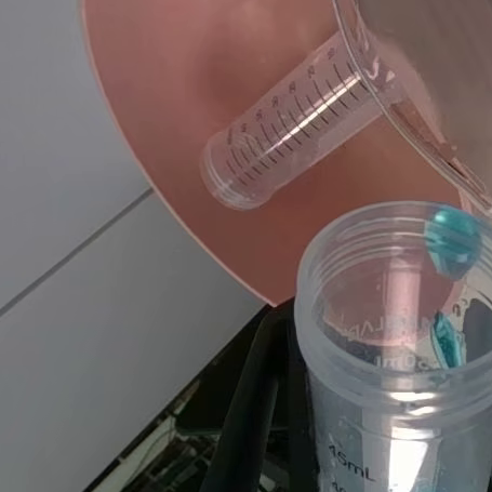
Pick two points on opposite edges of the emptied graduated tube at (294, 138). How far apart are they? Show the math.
Physical size ≈ 2.8 cm
Endpoints: (262, 97), (314, 163)
Size in the image = √((314 − 262)² + (163 − 97)²) = 84 px
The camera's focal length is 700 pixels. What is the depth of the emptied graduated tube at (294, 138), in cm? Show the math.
Depth = focal length × physical size ÷ size in the image = 700 × 2.8 ÷ 84 = 23.3 cm
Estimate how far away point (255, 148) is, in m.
0.242
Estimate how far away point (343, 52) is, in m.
0.210
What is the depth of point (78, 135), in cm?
34.9
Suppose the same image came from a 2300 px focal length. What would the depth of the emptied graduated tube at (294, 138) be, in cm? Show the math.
Depth = focal length × physical size ÷ size in the image = 2300 × 2.8 ÷ 84 = 76.7 cm
